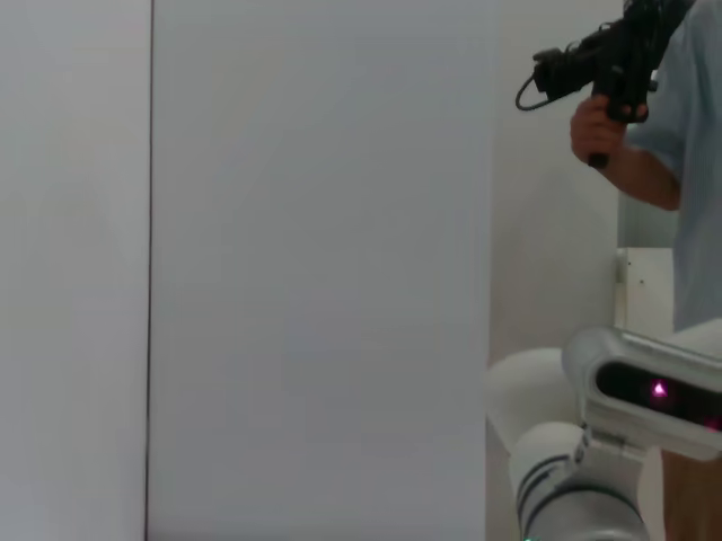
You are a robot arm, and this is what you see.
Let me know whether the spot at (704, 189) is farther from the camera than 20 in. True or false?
true
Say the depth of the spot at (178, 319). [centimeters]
Maybe 79.8 cm.
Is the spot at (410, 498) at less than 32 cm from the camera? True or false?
false
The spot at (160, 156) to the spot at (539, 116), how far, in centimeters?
120.7 cm
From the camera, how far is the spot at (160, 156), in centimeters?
Somewhere near 80.0 cm.
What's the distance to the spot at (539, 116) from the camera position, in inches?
Approximately 68.9 in.
